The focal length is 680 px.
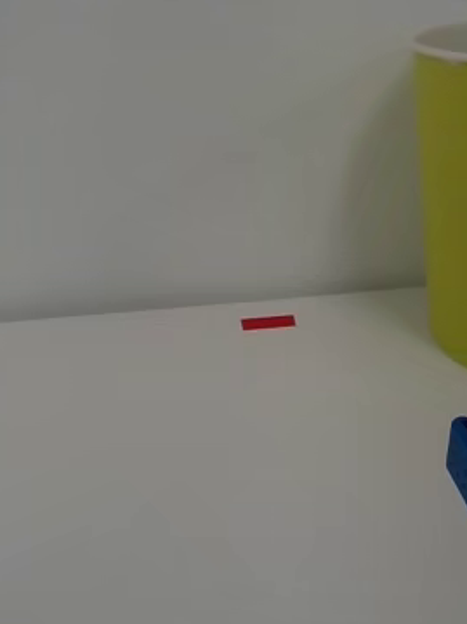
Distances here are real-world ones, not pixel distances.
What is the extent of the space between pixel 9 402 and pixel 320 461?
0.783ft

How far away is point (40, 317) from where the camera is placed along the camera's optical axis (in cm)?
63.3

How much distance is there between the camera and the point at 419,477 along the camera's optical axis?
0.426m

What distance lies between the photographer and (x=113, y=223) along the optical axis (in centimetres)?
59.0

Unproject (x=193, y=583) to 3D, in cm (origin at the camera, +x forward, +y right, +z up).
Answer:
(36.8, -2.1, -14.0)

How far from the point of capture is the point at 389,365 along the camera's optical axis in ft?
1.735

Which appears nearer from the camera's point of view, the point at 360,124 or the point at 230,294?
the point at 360,124

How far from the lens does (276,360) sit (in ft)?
1.788

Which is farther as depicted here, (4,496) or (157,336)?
(157,336)

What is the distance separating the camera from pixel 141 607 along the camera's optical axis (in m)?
0.357

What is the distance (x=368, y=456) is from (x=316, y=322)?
6.65 inches

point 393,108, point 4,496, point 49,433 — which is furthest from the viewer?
point 393,108

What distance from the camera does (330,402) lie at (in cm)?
49.4

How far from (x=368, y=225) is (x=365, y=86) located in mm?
122

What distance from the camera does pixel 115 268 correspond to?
611 mm

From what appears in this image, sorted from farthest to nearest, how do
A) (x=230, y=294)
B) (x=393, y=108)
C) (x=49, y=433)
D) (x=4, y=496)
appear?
1. (x=230, y=294)
2. (x=393, y=108)
3. (x=49, y=433)
4. (x=4, y=496)

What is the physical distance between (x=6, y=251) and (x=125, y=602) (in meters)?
0.345

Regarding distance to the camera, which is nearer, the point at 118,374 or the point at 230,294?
the point at 118,374

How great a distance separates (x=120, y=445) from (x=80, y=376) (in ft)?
0.316

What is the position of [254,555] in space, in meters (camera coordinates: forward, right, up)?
(0.382, 0.011, -0.130)

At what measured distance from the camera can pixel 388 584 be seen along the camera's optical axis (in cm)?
36.1

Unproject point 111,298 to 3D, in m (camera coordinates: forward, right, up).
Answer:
(0.627, -0.112, 0.013)

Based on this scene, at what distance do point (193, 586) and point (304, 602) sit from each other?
0.057 m
